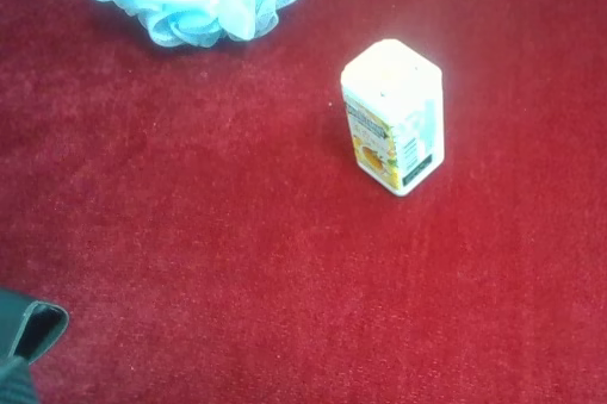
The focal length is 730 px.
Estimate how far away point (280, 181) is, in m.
0.446
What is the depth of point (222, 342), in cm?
39.3
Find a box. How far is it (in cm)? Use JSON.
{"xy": [390, 85], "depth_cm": 37.8}
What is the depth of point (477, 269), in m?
0.404
